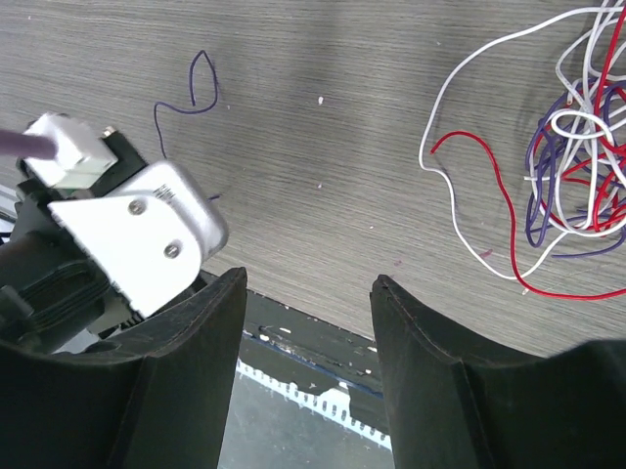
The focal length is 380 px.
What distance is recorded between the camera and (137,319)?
7.57 inches

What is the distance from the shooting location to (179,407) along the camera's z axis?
0.077 metres

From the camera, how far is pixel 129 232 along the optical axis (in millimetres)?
149

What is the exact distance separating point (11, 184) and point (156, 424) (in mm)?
601

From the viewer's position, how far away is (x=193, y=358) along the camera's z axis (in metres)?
0.085

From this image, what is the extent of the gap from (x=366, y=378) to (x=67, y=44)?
415mm

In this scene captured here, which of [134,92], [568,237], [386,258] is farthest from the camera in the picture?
[134,92]

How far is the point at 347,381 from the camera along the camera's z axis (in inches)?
14.40

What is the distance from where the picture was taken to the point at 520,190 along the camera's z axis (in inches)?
8.86

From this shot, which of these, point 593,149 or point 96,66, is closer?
point 593,149

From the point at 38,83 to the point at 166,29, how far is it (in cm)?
20.1

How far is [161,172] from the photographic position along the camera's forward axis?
0.144 meters

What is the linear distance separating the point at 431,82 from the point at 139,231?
0.179 metres

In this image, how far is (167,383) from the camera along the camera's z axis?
7.1 centimetres

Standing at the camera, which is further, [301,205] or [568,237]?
[301,205]

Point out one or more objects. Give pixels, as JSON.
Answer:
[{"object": "cables", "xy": [577, 166]}]

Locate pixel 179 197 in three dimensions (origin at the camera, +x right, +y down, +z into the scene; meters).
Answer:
(-0.052, -0.014, 0.146)

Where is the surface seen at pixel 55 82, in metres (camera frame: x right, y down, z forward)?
(-0.262, -0.153, 0.382)
